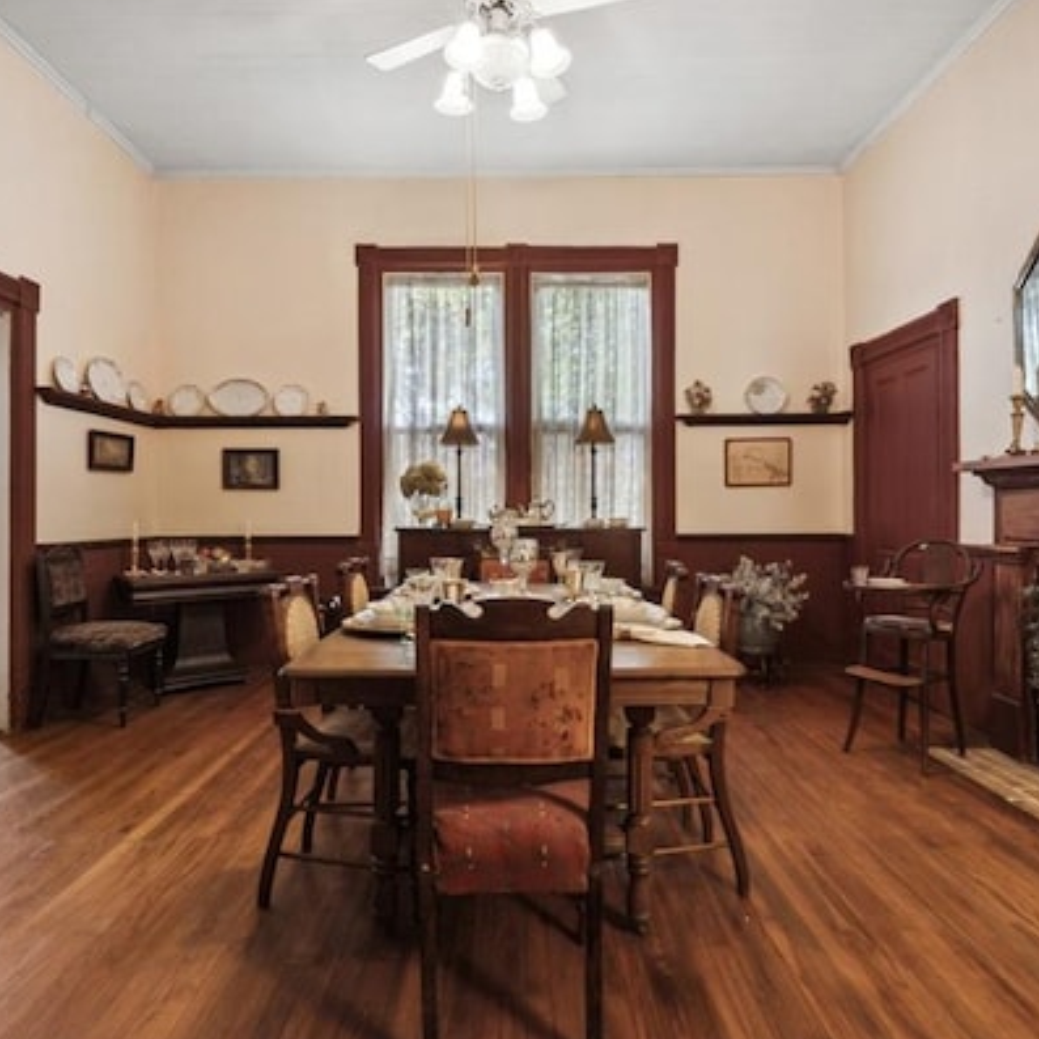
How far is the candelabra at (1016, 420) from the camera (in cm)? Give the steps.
Edges: (1019, 393), (1014, 454)
Real size: about 29.4 cm
Size in the image = sqrt((1019 - 1014)^2 + (454 - 393)^2) = 61 px
Focal length: about 760 px
Depth = focal length * real size / size in the image = 760 * 29.4 / 61 = 366.3 cm
